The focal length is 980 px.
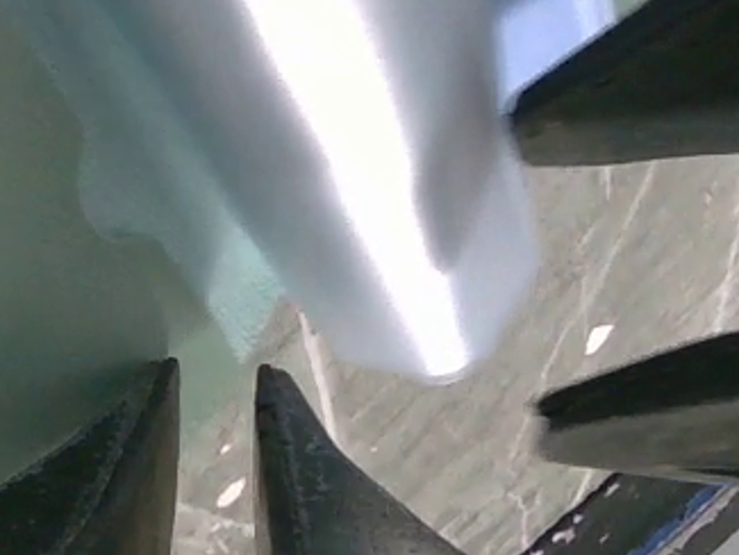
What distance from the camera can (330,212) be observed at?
0.433 feet

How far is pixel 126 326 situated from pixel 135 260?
0.53 inches

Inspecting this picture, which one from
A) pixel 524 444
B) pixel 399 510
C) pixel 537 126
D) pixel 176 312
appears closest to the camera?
pixel 399 510

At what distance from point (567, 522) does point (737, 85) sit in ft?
0.72

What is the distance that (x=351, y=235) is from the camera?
134 mm

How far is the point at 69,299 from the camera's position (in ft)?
0.50

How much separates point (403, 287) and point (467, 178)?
0.02 meters

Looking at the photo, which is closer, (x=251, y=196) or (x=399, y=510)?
(x=399, y=510)

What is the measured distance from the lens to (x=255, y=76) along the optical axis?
0.390 ft

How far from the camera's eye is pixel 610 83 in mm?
131

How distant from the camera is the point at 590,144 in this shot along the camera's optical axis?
0.14 metres

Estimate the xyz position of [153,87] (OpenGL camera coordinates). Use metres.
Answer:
(-0.031, 0.027, -0.139)

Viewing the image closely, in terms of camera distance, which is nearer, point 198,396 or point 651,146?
point 651,146

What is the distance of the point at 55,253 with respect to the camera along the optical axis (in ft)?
0.48

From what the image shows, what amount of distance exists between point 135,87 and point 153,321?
45mm

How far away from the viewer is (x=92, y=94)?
0.14 metres

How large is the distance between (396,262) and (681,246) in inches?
5.65

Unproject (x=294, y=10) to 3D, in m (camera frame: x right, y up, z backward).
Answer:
(-0.009, 0.031, -0.114)

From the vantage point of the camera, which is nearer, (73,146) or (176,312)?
(73,146)

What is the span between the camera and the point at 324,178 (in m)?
0.13

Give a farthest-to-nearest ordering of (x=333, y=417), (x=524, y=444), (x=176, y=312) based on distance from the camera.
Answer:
(x=524, y=444), (x=333, y=417), (x=176, y=312)

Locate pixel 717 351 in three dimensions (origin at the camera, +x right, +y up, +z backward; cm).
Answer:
(3.6, -0.8, -10.7)

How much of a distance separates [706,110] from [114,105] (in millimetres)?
81
